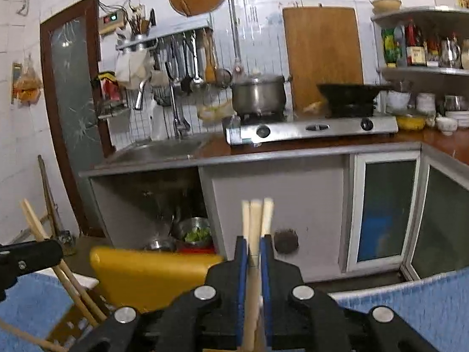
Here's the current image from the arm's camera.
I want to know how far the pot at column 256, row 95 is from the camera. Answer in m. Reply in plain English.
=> In this image, the depth of the pot at column 256, row 95 is roughly 1.065 m.
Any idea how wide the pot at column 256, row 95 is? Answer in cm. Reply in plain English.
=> The pot at column 256, row 95 has a width of 23.3 cm.
